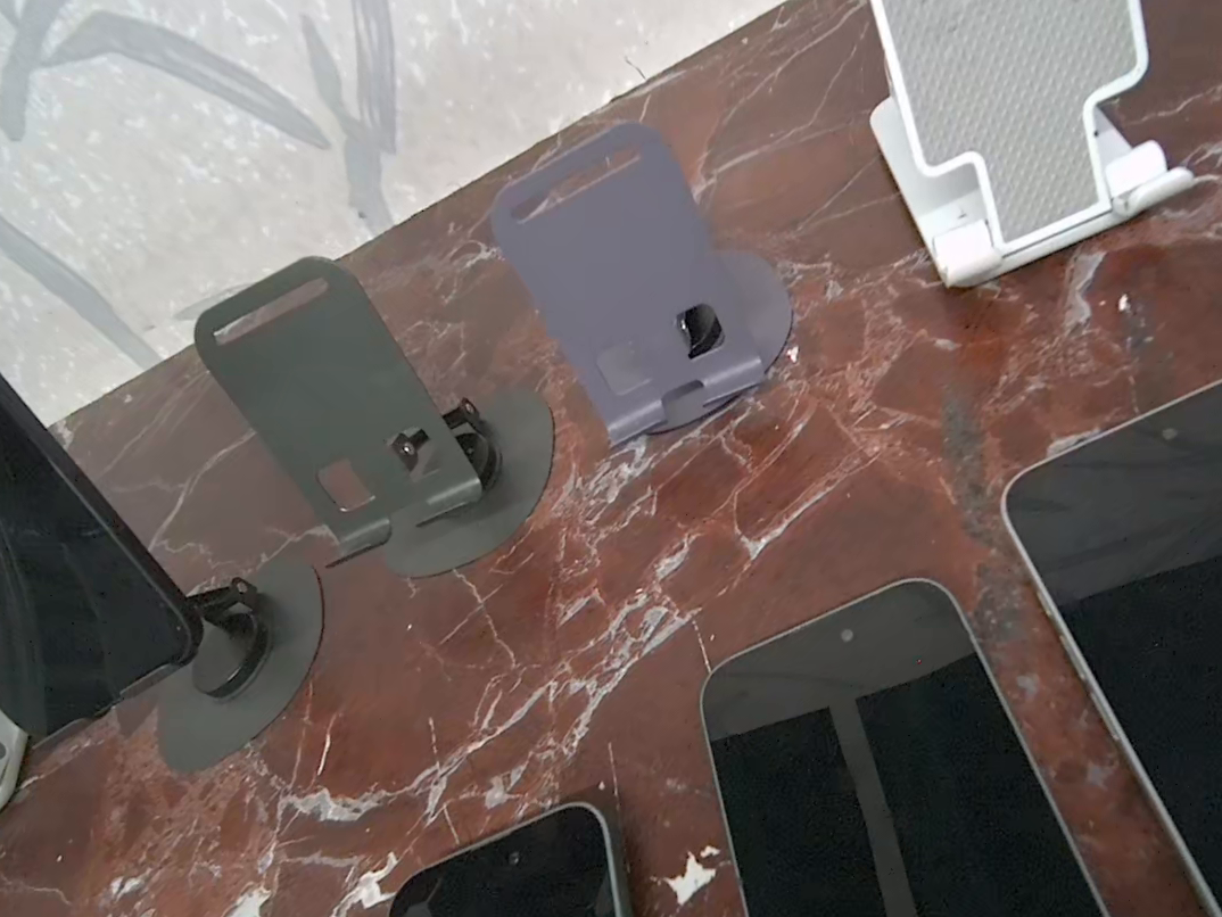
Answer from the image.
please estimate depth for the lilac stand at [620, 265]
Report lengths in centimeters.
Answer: That's 23.5 centimeters.
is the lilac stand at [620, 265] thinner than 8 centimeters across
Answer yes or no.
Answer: Yes.
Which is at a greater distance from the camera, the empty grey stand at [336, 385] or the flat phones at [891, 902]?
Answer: The empty grey stand is further.
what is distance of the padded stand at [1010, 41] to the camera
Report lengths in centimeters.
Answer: It's about 21.5 centimeters away.
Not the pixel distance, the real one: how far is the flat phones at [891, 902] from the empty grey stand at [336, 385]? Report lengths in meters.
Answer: About 0.210 meters.
